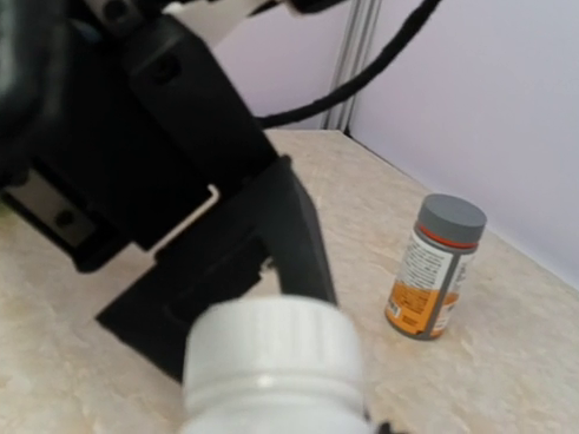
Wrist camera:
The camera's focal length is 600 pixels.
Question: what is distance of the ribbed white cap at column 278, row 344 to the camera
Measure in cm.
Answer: I'd say 8.6cm.

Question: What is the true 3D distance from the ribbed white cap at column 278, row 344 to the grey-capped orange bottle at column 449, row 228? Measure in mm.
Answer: It comes to 367mm.

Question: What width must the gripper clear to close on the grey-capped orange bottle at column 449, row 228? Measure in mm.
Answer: Looks like 49mm.

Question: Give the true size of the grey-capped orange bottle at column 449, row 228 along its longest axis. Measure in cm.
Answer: About 11.7cm, I think.

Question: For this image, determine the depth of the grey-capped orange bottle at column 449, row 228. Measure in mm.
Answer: The depth is 427mm.

